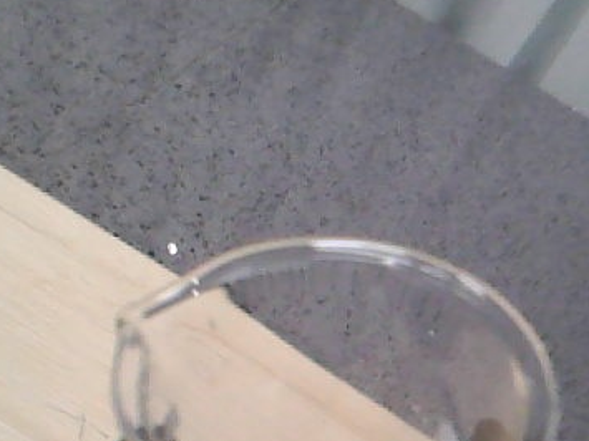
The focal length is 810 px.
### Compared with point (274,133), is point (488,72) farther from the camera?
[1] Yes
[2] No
[1]

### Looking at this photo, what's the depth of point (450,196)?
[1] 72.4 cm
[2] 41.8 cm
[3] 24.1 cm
[2]

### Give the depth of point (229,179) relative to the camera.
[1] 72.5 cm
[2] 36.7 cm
[2]

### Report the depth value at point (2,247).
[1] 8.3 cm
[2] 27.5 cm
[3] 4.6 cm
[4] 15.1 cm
[2]

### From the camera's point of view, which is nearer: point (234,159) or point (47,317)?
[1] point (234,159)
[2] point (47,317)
[2]

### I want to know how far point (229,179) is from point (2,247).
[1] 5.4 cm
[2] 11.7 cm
[2]

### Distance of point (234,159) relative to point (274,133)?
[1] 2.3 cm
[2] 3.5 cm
[2]

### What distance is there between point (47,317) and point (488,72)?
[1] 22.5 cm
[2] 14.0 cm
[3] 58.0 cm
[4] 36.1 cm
[4]

